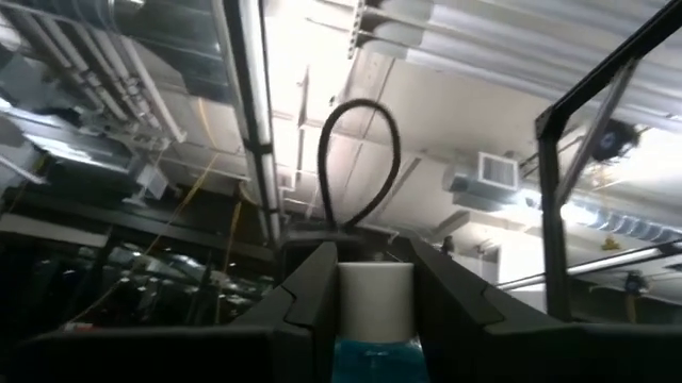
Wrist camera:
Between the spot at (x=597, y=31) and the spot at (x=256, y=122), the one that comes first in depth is the spot at (x=597, y=31).
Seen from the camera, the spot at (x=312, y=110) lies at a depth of 290 centimetres.
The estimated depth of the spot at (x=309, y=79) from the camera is 256 centimetres.
